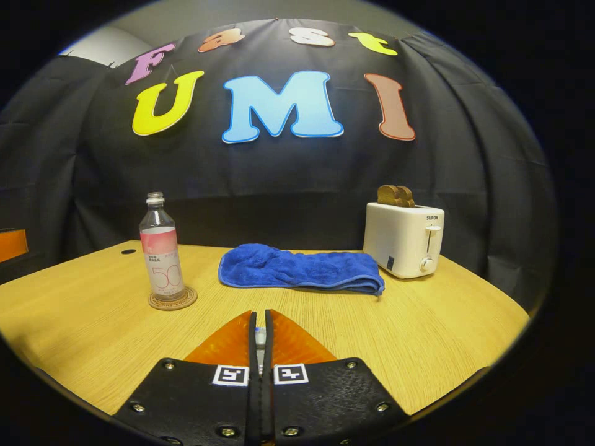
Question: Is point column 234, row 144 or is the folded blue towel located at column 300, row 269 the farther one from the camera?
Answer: Given point column 234, row 144 and the folded blue towel located at column 300, row 269, the farther one from the lens is point column 234, row 144.

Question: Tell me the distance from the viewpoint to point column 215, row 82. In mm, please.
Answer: Looking through the camera, point column 215, row 82 is about 473 mm away.

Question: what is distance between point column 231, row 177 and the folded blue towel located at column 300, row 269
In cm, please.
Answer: The segment joining point column 231, row 177 and the folded blue towel located at column 300, row 269 has a length of 35.0 cm.

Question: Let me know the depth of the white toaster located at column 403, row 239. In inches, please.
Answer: From the lens, the white toaster located at column 403, row 239 is about 13.6 in away.

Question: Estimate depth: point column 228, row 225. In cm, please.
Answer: Relative to the camera, point column 228, row 225 sits at a depth of 55.5 cm.

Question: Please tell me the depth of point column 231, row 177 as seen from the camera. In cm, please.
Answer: The camera is separated from point column 231, row 177 by 52.7 cm.

